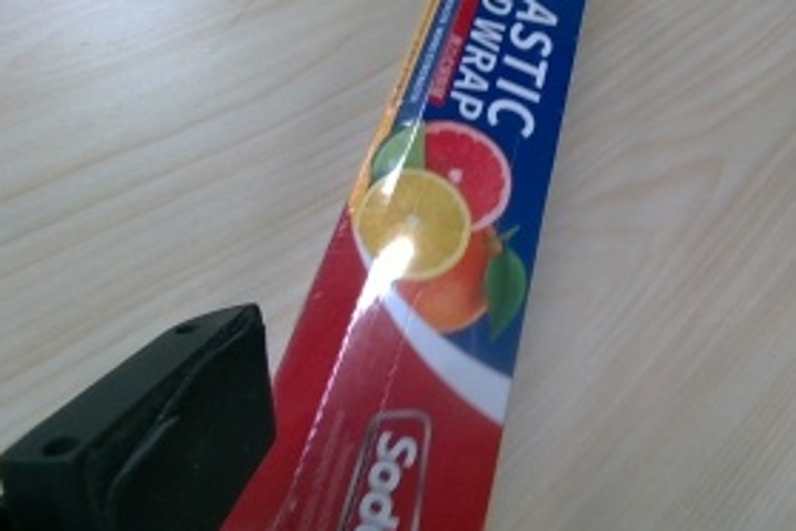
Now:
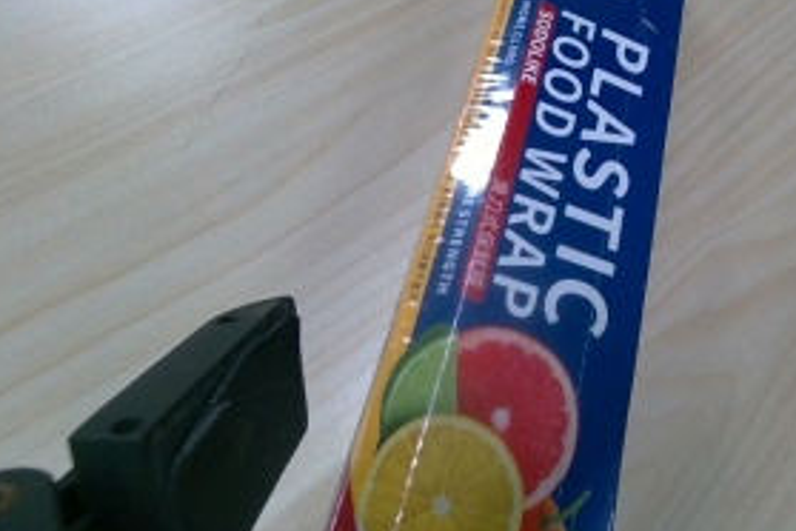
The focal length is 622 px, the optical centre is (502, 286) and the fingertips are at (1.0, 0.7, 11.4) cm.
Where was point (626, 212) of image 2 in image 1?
[549, 66]
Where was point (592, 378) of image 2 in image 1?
[521, 161]
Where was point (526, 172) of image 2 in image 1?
[475, 33]
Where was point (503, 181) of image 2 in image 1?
[458, 36]
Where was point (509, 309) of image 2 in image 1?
[462, 113]
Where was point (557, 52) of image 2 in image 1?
out of view
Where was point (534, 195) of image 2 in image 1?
[481, 47]
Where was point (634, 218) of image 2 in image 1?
[555, 71]
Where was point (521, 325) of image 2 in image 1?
[471, 123]
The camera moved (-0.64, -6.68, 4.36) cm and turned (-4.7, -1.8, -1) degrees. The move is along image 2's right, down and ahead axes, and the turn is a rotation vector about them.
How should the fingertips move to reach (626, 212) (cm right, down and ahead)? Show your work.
Match in image 1: (549, 66)
Lens distortion: small
With the camera's turn undone = (549, 66) rotated by (4.7, 1.8, 1) degrees = (575, 7)
Disparity in y = 7 - 212 = -205 px
Pixels from centre = 7 - 286 = -279 px
Depth = (focal length * move down - pixels from centre * move ahead) / disparity = (622 * (-6.68) - (-279) * 4.36) / (-205) = (-4154.96 - (-1216.44)) / (-205) = -2938.52 / (-205) = 14.3 cm
Right of the camera = (x - centre x) * depth / focal length = (626 - 502) * 14.3 / 622 = 2.9 cm
Down from the camera = (y - centre y) * depth / focal length = (212 - 286) * 14.3 / 622 = -1.7 cm
From the fingertips = (right, down, depth) - fingertips = (2.9, -1.7, 14.3) - (1.0, 0.7, 11.4) = (1.9, -2.4, 2.9) cm
Would closing now pinch that exact spot? no
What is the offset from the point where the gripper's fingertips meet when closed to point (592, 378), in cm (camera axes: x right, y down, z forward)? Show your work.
Match in image 1: (521, 161)
Lens distortion: small
With the camera's turn undone = (521, 161) rotated by (4.7, 1.8, 1) degrees = (544, 107)
Disparity in y = 107 - 378 = -271 px
Pixels from centre = 107 - 286 = -179 px
Depth = (focal length * move down - pixels from centre * move ahead) / disparity = (622 * (-6.68) - (-179) * 4.36) / (-271) = (-4154.96 - (-780.44)) / (-271) = -3374.52 / (-271) = 12.5 cm
Right of the camera = (x - centre x) * depth / focal length = (592 - 502) * 12.5 / 622 = 1.8 cm
Down from the camera = (y - centre y) * depth / focal length = (378 - 286) * 12.5 / 622 = 1.8 cm
From the fingertips = (right, down, depth) - fingertips = (1.8, 1.8, 12.5) - (1.0, 0.7, 11.4) = (0.8, 1.1, 1.1) cm
Would closing now pinch that exact spot? maybe
